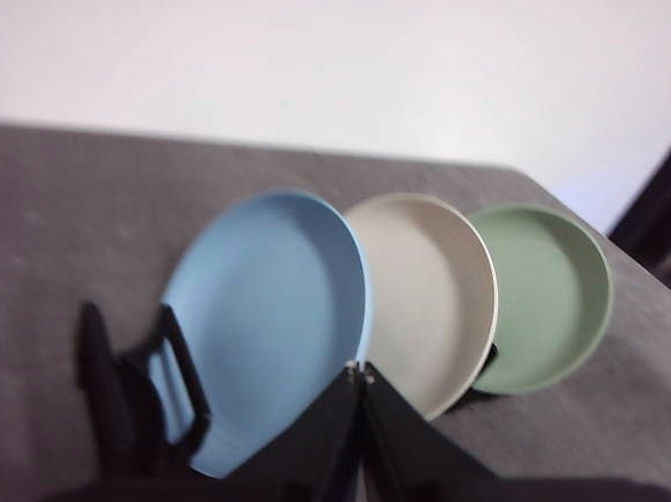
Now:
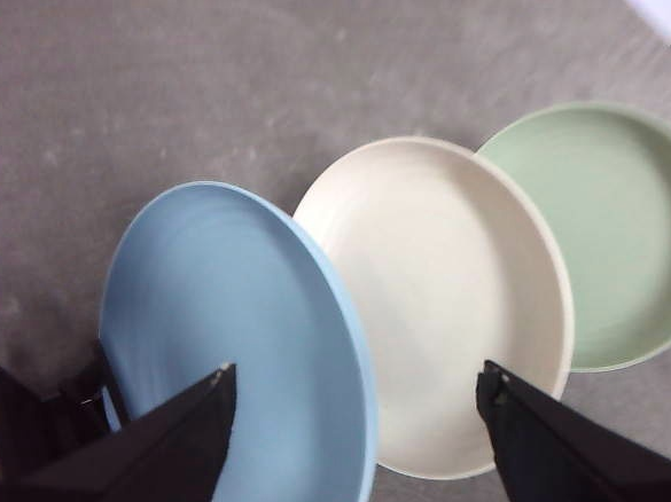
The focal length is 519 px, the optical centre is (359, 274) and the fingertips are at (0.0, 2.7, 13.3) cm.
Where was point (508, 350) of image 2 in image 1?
[459, 335]
